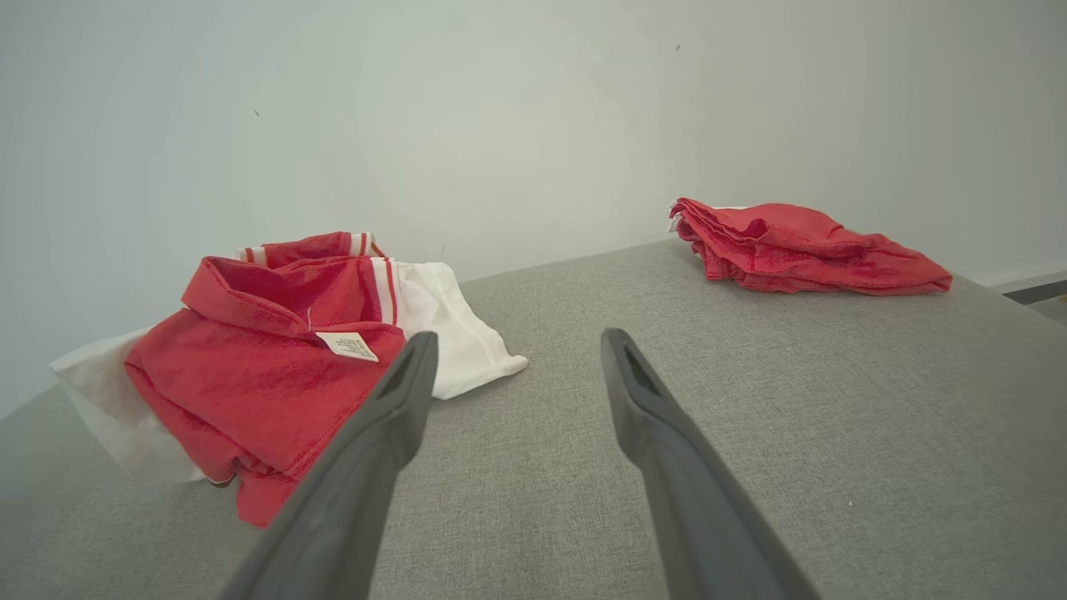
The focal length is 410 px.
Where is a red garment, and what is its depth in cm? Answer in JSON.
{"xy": [250, 390], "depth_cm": 22.5}
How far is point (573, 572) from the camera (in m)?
0.18
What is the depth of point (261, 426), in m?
0.22
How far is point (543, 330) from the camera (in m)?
0.34
